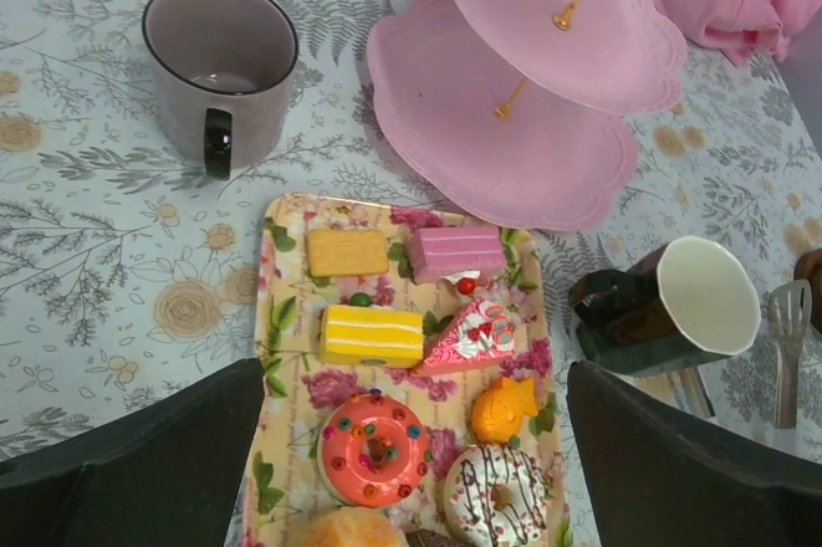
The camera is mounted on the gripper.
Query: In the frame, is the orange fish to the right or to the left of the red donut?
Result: right
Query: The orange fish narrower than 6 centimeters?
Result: yes
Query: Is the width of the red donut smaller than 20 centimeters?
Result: yes
